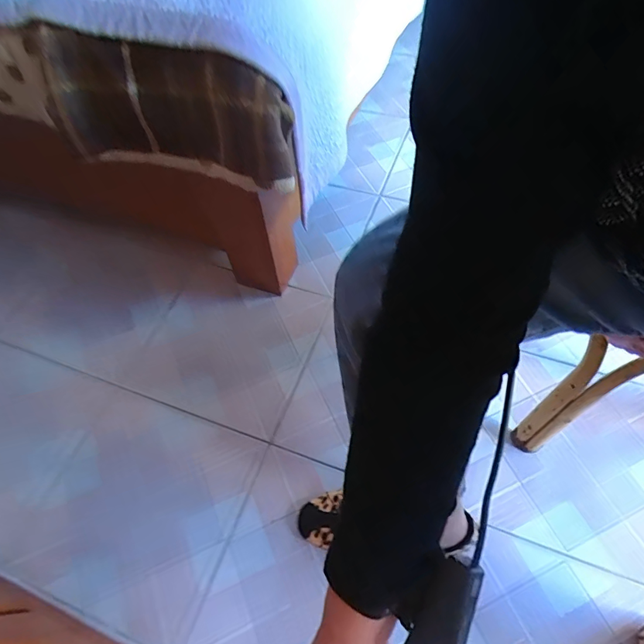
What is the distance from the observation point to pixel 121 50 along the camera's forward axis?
0.516 metres

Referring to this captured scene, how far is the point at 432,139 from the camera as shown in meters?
0.242

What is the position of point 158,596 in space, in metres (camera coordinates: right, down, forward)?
(-0.225, 0.380, 0.591)

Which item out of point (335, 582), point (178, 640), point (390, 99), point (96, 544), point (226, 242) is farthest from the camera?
point (390, 99)

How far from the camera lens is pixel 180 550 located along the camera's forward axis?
62.2 centimetres

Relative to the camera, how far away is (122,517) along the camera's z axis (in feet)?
2.113

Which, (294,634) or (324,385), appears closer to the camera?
(294,634)

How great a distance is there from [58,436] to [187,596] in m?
0.329

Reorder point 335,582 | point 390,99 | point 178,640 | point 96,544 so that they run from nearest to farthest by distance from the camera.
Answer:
point 335,582 → point 178,640 → point 96,544 → point 390,99

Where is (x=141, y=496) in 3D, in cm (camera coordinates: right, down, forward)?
(-27.8, 26.9, 66.0)

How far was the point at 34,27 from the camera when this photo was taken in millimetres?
495

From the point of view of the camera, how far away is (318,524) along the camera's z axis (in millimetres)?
603

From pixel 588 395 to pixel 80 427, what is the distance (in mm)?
751

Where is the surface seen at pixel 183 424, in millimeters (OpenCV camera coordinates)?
(-232, 172, 715)

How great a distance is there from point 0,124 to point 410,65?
1.054m

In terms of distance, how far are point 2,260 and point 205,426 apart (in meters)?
0.612

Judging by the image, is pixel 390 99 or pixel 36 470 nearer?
pixel 36 470

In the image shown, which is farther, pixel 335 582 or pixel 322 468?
pixel 322 468

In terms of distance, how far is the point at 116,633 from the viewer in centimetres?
57.0

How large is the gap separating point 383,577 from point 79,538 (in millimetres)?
547

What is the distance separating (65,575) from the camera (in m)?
0.607

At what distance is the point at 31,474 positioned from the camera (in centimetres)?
66.2

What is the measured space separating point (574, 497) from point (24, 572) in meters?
0.802
